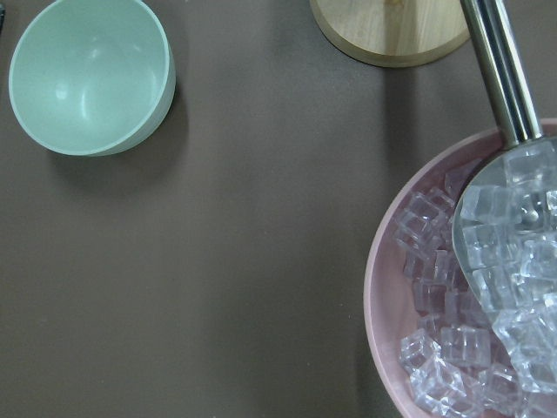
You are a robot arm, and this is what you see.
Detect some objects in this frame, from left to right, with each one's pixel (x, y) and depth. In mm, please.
1. light green bowl: [89, 77], 361 mm
2. round wooden board: [386, 33], 325 mm
3. pink bowl: [390, 313], 267 mm
4. clear ice cube: [416, 348], 256 mm
5. clear ice cube: [416, 267], 287 mm
6. clear ice cube: [427, 297], 285 mm
7. clear ice cube: [432, 324], 277 mm
8. clear ice cube: [437, 197], 252 mm
9. clear ice cube: [439, 387], 240 mm
10. clear ice cube: [455, 178], 248 mm
11. clear ice cube: [465, 346], 250 mm
12. clear ice cube: [486, 246], 226 mm
13. metal scoop: [489, 25], 195 mm
14. clear ice cube: [491, 204], 224 mm
15. clear ice cube: [494, 287], 224 mm
16. clear ice cube: [502, 391], 241 mm
17. clear ice cube: [531, 205], 223 mm
18. clear ice cube: [537, 161], 218 mm
19. clear ice cube: [539, 257], 220 mm

